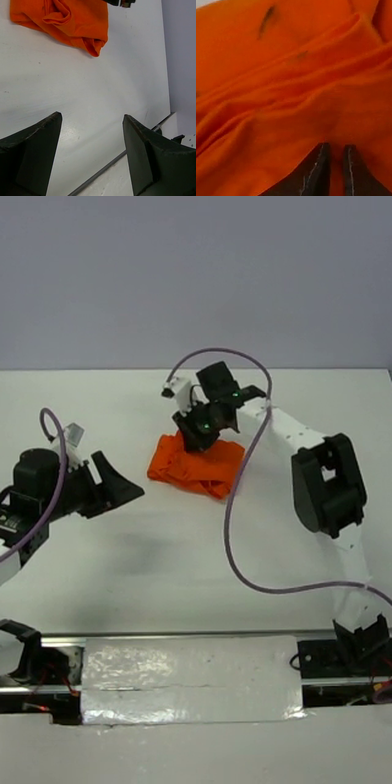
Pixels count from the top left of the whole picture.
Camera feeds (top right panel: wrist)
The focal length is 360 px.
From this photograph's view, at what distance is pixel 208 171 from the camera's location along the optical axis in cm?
14.5

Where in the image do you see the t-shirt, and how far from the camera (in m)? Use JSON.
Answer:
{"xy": [315, 92], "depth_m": 0.136}

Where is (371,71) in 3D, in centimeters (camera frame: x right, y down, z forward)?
(2.9, -1.0, 13.2)

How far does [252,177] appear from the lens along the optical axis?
5.87 inches

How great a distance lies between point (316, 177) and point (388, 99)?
0.041 meters

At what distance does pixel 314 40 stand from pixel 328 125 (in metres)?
0.033

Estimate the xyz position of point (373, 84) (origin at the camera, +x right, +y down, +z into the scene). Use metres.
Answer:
(0.029, -0.005, 0.127)

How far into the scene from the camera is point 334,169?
147 mm

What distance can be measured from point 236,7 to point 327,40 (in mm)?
43

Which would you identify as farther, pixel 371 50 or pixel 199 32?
pixel 199 32

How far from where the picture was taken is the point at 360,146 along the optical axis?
14.0cm

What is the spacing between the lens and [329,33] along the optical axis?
0.137 meters

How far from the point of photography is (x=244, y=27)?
0.494 ft

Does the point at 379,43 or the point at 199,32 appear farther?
the point at 199,32

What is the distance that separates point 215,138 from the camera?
14.7 centimetres

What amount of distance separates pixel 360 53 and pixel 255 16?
1.78 inches

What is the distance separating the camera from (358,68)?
133 millimetres
